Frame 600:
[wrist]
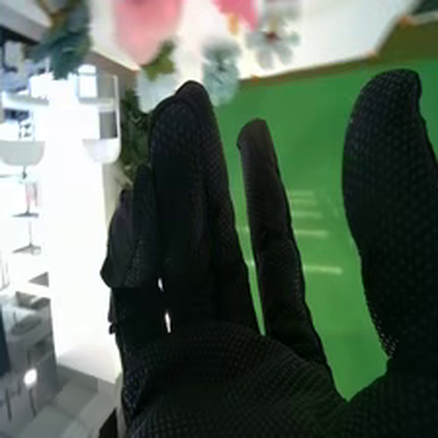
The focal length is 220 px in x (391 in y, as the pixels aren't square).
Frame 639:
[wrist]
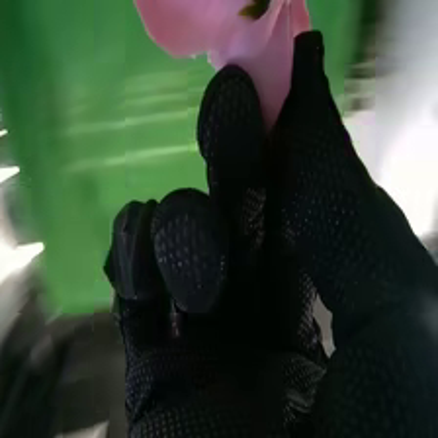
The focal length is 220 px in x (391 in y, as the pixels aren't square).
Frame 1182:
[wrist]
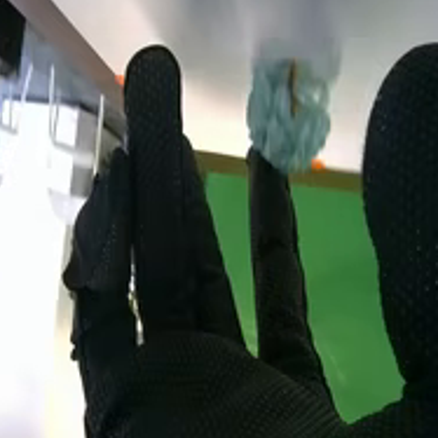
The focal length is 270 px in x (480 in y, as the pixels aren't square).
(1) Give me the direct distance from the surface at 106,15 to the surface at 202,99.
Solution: 0.07 m
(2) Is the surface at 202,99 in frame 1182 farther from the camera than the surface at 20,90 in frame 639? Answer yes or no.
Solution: no
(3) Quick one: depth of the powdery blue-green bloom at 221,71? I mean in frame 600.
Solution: 0.25 m
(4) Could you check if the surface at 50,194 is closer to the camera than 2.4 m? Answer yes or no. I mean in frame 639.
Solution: yes
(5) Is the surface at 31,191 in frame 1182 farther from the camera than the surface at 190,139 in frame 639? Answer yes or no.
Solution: yes
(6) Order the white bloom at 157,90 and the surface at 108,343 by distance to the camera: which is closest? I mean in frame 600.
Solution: the white bloom at 157,90
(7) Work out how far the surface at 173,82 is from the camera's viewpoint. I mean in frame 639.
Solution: 1.17 m
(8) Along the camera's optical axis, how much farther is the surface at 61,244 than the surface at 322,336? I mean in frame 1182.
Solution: 1.25 m
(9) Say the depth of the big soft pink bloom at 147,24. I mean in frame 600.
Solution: 0.13 m
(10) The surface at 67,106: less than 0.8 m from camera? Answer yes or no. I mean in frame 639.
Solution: no
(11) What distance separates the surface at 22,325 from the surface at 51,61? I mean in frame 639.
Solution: 2.15 m
